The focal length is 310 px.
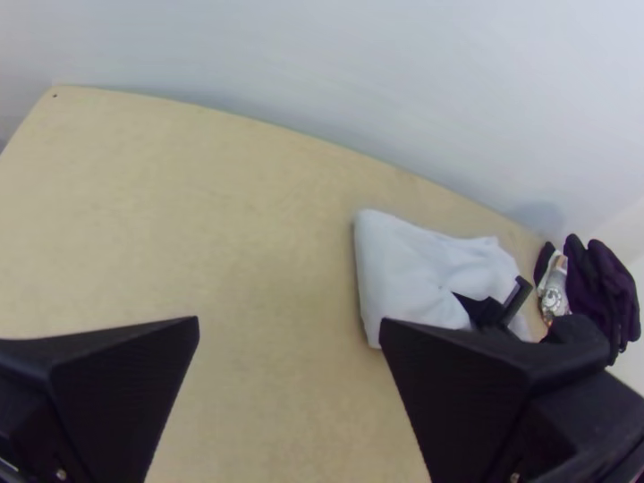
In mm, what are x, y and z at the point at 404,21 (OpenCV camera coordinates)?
(114, -279, 310)

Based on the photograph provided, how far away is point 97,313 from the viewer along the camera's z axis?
0.731 ft

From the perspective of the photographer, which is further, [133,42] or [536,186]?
[536,186]

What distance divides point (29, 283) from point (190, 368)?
0.189 m

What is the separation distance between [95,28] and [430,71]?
470mm

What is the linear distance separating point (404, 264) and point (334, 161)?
0.603ft

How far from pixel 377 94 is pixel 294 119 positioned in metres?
0.132

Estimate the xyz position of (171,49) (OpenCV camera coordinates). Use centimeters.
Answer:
(-19.0, -25.7, 31.4)

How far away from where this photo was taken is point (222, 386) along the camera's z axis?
0.247 m

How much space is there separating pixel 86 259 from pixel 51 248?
4.6 centimetres

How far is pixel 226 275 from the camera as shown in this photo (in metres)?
0.297

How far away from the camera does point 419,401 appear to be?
0.081m

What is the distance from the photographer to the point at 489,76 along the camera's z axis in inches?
14.75

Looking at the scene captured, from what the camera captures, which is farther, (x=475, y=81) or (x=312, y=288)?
(x=475, y=81)

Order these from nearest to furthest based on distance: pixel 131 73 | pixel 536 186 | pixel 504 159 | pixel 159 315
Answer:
pixel 159 315 < pixel 131 73 < pixel 504 159 < pixel 536 186

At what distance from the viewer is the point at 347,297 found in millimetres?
346

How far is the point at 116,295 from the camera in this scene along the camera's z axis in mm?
239

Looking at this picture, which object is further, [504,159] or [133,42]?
[504,159]

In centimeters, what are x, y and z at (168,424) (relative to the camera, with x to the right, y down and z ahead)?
(-12.9, 16.0, 21.0)

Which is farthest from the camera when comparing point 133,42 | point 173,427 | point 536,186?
point 536,186

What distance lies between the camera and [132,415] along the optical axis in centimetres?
5.7

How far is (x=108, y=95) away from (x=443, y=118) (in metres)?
0.516

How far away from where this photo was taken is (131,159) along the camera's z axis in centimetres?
30.4
